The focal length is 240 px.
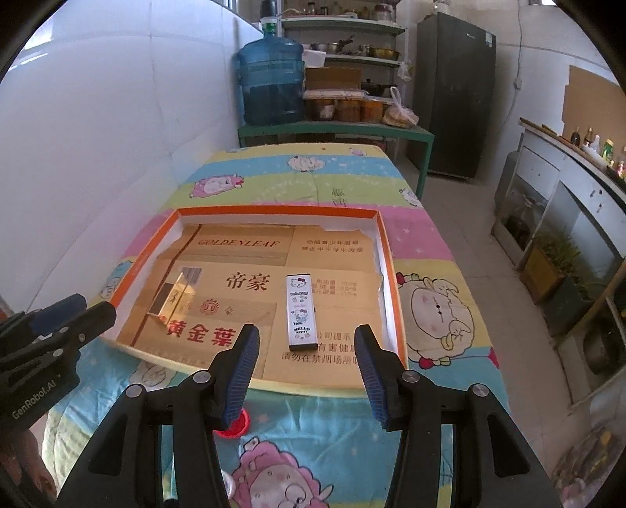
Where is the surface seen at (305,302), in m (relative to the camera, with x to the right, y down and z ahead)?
(-0.003, 0.033, 0.223)

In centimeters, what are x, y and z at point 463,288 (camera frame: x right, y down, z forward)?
(18.7, 2.5, 24.8)

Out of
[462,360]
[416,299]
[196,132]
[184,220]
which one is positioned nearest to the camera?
[462,360]

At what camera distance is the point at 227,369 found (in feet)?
0.264

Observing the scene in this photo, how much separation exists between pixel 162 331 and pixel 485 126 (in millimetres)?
2354

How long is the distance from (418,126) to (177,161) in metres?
0.992

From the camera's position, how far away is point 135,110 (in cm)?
28.3

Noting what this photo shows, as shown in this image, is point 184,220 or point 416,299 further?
point 184,220

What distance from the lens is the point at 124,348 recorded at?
0.557ft

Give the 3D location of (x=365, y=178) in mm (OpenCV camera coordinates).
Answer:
(114, -179, 456)

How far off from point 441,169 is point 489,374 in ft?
6.688

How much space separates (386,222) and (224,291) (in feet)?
0.802

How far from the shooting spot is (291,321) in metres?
0.210

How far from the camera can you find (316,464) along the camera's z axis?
13.3 centimetres

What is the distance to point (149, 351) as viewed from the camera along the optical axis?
0.195 m

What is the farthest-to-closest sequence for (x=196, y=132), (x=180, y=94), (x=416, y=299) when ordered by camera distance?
1. (x=196, y=132)
2. (x=180, y=94)
3. (x=416, y=299)

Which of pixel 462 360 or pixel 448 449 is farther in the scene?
pixel 462 360

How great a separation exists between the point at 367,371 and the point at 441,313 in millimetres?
177

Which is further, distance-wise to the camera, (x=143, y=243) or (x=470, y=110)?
(x=470, y=110)

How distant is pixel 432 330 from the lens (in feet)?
0.698

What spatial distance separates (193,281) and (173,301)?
0.119 ft

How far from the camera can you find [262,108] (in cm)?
81.4

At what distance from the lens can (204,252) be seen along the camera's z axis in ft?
0.966
